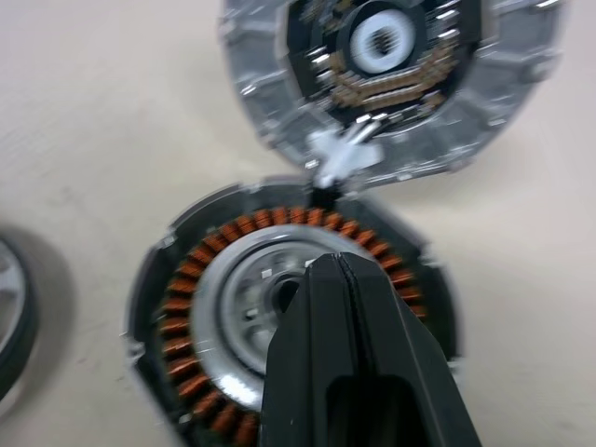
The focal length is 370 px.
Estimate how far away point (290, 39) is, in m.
0.11
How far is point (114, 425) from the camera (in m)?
0.11
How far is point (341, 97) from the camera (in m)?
0.12
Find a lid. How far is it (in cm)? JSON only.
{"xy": [373, 92], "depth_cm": 12.1}
